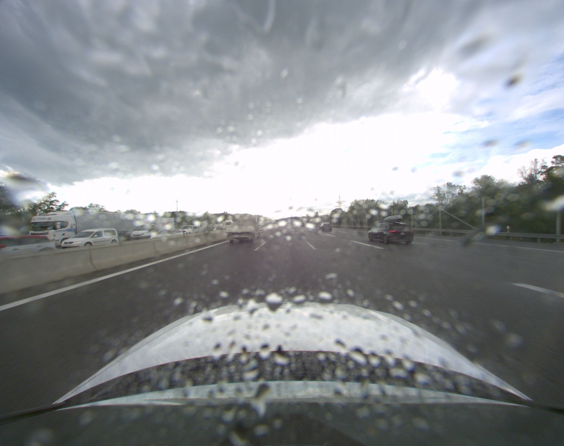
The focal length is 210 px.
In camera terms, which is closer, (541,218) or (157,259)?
(157,259)

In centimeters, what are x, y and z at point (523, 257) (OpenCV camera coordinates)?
(964, 134, 836)

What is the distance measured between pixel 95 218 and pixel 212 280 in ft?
104

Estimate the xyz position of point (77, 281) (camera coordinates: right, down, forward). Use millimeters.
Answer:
(-5497, 1544, 5796)

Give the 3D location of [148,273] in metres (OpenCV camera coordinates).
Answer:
(-4.18, 1.57, 6.74)

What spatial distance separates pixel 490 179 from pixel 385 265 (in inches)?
2119

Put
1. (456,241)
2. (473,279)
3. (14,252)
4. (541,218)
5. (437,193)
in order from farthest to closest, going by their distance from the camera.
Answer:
1. (437,193)
2. (541,218)
3. (456,241)
4. (14,252)
5. (473,279)

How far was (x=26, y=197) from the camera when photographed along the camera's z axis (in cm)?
5424

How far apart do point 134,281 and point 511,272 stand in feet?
34.4

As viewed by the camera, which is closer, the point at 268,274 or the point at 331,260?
the point at 268,274

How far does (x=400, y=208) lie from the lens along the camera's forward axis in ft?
257

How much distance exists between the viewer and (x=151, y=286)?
5.30 metres

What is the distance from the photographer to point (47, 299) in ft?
15.6

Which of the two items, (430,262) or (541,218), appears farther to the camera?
(541,218)

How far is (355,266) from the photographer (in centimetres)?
709

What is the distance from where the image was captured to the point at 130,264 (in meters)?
8.51

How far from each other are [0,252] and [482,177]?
67158 millimetres

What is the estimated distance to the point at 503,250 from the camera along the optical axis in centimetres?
1014

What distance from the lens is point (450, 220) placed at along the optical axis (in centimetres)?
5541

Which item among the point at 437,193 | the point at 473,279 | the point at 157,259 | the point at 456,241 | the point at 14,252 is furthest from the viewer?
the point at 437,193

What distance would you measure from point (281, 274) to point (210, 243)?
12570 millimetres

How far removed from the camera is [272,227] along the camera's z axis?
7678 centimetres

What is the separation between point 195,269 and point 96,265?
140 inches
